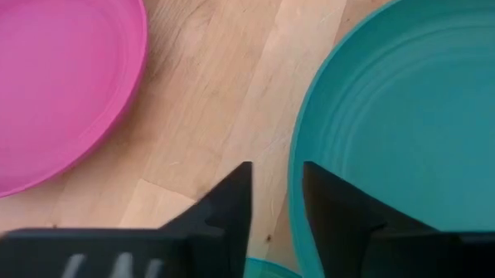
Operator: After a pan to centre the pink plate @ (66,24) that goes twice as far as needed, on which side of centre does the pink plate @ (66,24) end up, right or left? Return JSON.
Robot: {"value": "right"}
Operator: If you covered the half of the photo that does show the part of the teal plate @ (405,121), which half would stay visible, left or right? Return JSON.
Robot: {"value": "left"}
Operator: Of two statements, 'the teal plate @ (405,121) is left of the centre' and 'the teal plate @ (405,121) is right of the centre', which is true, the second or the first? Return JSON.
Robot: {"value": "the second"}
